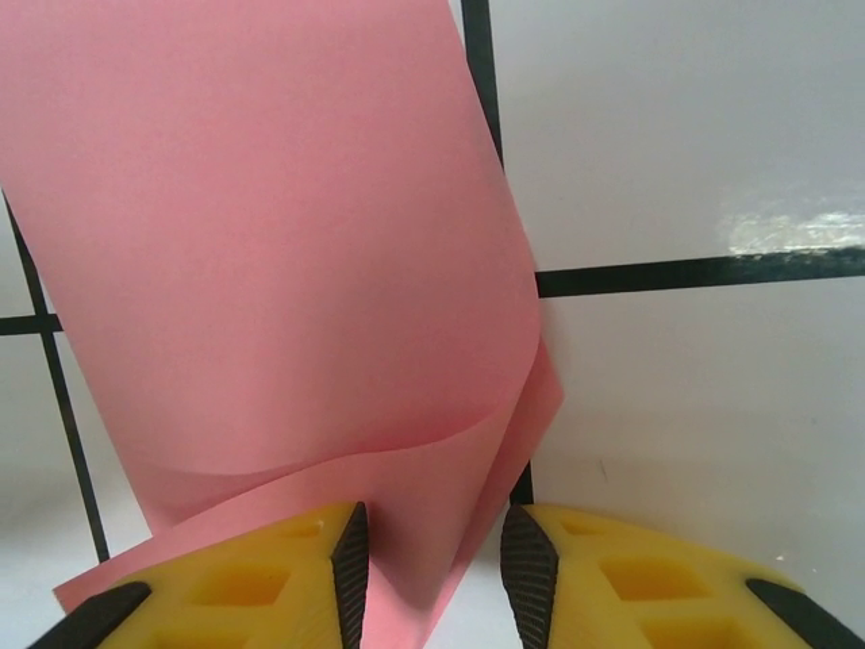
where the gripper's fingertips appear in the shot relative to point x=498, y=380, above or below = below
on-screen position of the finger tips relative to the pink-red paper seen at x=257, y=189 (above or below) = below
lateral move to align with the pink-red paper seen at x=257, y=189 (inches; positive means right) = -1.3
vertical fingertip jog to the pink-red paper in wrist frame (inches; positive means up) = 2.1
